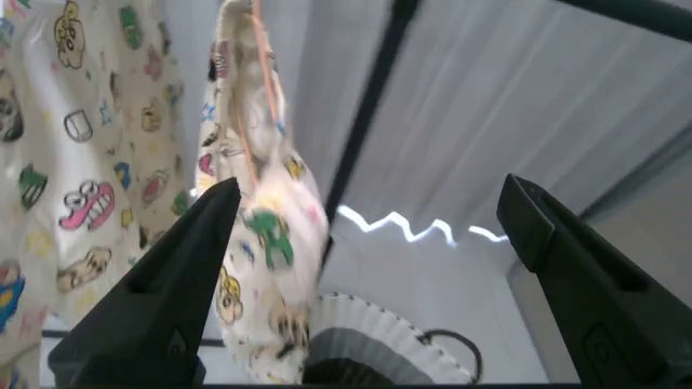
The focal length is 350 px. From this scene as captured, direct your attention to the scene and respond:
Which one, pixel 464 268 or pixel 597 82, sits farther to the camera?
pixel 464 268

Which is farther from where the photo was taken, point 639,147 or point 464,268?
point 464,268

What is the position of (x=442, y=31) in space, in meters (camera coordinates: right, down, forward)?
(0.244, -0.389, 0.842)

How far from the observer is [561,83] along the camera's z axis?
97.4 centimetres

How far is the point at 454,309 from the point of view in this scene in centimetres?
132.6

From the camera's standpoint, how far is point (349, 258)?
1.335 metres

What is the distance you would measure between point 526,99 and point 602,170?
509 millimetres

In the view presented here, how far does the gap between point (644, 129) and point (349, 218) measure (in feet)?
3.441

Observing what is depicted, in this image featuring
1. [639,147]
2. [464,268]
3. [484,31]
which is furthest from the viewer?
[464,268]

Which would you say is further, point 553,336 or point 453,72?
point 553,336

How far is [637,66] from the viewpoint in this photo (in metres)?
0.947

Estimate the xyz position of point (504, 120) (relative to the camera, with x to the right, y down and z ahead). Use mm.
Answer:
(499, -221, 1067)

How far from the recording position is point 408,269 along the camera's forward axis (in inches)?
54.63

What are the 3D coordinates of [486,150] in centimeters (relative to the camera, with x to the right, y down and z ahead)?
(48.1, -13.9, 116.2)

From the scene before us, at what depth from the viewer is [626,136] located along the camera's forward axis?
1.138m

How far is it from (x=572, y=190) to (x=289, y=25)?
1214 millimetres

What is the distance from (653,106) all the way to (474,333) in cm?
94.2

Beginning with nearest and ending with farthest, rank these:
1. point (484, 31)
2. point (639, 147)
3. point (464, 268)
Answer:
1. point (484, 31)
2. point (639, 147)
3. point (464, 268)

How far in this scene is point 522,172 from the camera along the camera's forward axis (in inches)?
49.27

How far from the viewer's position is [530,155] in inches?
46.89

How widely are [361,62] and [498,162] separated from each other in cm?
63.0

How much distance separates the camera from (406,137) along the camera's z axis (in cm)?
110.9

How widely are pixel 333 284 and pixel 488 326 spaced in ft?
2.019
